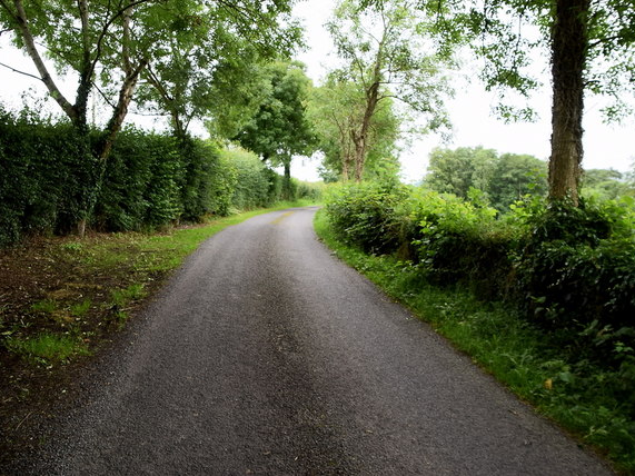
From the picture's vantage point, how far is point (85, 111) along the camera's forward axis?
11.2 metres

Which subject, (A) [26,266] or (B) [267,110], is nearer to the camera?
(A) [26,266]

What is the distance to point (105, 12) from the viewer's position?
1218 centimetres

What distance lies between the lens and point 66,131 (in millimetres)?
10209

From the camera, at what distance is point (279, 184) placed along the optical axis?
1361 inches

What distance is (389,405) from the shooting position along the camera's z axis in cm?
347

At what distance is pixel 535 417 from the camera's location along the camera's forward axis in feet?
10.8

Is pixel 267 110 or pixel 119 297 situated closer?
pixel 119 297

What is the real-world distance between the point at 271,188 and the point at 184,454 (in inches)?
1204

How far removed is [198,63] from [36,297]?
11121 millimetres

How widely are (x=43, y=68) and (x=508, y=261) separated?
12.9m

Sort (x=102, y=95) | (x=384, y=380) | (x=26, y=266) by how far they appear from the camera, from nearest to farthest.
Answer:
(x=384, y=380), (x=26, y=266), (x=102, y=95)

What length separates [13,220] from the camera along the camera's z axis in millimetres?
8321

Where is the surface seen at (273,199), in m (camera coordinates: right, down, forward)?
(-3.88, -3.37, 32.67)

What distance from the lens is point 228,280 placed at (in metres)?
7.88

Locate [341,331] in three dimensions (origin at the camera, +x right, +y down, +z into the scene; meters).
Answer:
(0.35, 1.34, 5.26)

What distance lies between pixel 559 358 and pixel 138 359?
4805mm

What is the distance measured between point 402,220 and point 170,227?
10.1 m

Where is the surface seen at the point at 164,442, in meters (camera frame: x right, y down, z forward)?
(-1.21, 1.62, 2.97)

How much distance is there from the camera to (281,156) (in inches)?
1408

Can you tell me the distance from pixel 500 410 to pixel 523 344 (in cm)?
140

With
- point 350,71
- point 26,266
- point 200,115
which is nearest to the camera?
point 26,266

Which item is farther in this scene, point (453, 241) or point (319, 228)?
point (319, 228)
